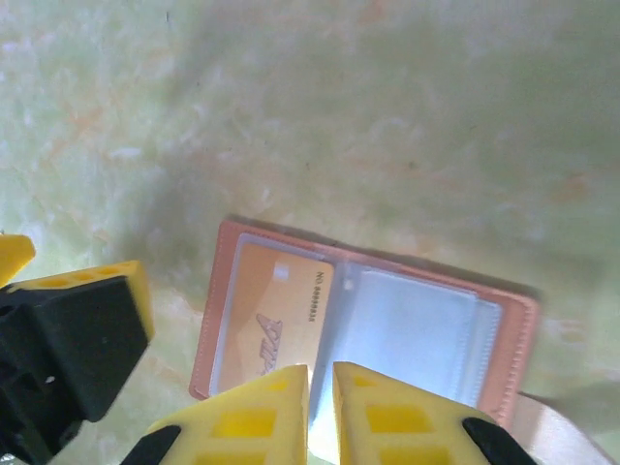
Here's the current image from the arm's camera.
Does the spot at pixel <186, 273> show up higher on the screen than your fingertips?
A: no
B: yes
B
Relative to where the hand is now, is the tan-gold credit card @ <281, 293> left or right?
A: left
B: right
A
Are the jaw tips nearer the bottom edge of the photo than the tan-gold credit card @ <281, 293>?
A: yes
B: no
A
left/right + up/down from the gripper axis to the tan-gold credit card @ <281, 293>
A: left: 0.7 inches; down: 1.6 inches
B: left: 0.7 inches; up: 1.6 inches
A
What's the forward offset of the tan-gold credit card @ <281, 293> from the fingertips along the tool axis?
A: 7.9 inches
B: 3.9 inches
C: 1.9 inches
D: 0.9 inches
B
